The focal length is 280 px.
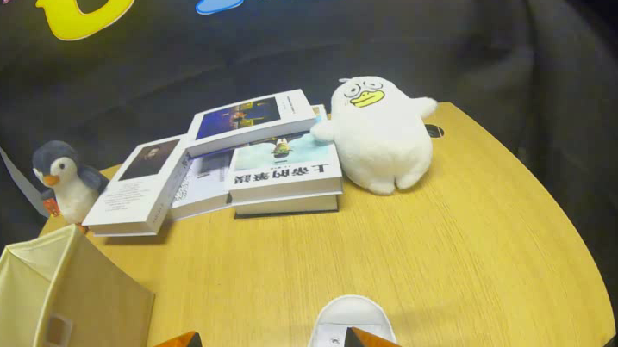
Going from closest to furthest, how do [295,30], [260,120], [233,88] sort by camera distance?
[260,120] < [295,30] < [233,88]

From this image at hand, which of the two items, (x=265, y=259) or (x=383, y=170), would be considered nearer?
(x=265, y=259)

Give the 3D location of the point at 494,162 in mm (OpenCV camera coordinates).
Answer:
(354, -45, 459)

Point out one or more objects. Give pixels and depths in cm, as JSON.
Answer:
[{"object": "beige storage box", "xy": [57, 319], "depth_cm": 14.2}, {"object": "wooden tabletop", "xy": [471, 250], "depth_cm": 31.7}]

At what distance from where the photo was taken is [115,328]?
8.48 inches

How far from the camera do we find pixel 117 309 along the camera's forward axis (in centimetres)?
23.6

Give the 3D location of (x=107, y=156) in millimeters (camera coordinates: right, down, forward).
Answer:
(-638, -98, 749)

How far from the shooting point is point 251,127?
48.2cm

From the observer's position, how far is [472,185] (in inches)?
16.36

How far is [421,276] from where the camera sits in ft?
0.987

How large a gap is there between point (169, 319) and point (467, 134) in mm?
673

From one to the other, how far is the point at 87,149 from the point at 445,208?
983 mm

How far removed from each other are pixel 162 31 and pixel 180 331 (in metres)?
0.753

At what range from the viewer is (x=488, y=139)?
1.732 feet

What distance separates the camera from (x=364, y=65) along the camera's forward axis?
696mm

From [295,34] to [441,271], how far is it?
0.655 meters

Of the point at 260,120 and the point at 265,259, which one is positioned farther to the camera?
the point at 260,120

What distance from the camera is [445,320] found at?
0.248 m
